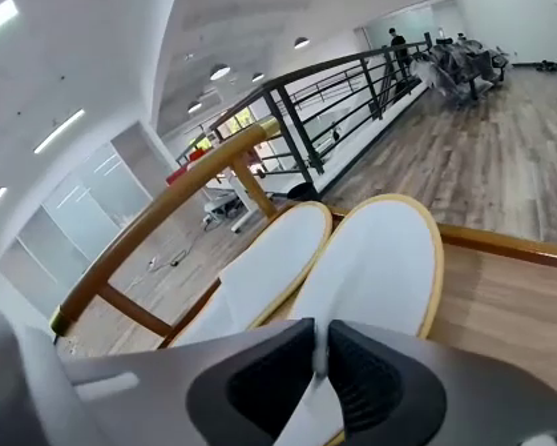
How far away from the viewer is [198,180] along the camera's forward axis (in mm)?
255

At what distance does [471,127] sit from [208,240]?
10.058ft

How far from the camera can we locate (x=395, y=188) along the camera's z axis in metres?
1.26

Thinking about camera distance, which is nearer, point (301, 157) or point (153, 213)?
point (153, 213)

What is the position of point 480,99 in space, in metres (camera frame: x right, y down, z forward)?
(2.583, -1.700, 1.548)

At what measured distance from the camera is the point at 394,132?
199.7 cm

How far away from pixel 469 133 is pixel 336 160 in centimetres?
133.1

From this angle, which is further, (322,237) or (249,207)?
(249,207)

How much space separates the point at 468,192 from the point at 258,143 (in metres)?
1.26

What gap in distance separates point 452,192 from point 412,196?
10.13 inches

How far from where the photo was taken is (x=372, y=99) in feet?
6.89

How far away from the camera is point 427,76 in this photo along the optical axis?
163.2 centimetres

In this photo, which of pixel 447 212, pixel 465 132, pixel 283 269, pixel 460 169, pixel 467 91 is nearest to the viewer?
pixel 283 269

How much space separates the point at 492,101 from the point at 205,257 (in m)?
3.89

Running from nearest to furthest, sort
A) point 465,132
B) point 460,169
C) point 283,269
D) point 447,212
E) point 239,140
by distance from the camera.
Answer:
point 283,269
point 239,140
point 447,212
point 460,169
point 465,132

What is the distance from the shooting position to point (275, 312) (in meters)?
0.20

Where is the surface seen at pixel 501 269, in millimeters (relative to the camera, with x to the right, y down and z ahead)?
(163, 37, 91)

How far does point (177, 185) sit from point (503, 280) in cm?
34.1

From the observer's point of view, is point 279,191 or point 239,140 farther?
point 279,191

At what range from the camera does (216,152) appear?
0.26 meters

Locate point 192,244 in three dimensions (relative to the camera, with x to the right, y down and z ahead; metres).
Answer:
(-1.109, 0.269, 2.560)

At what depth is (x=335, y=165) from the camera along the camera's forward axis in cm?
184.1

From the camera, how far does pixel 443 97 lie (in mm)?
2148
